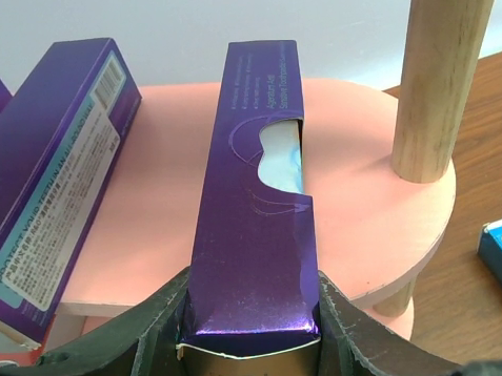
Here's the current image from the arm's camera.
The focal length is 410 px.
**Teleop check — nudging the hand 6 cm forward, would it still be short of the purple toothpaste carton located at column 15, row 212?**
no

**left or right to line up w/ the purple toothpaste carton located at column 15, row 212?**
left

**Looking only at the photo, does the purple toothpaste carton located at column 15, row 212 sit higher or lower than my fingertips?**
higher

